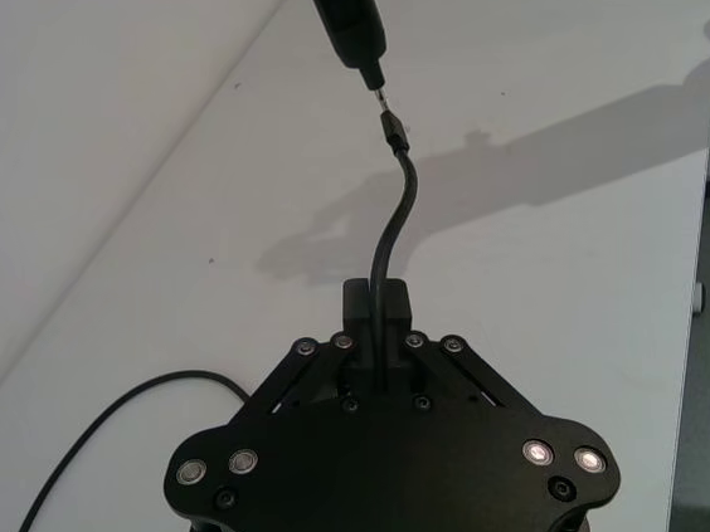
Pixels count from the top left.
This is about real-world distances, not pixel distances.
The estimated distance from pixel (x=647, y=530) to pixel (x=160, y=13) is fifty-seven centimetres.
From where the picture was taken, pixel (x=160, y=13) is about forty-nine centimetres away.
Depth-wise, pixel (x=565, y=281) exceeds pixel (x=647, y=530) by eight centimetres.
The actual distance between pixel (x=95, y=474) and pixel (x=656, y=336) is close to thirty-four centimetres.
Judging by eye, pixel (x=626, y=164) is thirty-two centimetres from the camera.
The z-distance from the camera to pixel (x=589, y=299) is twenty-seven centimetres.
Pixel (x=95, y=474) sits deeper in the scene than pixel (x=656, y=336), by seven centimetres.
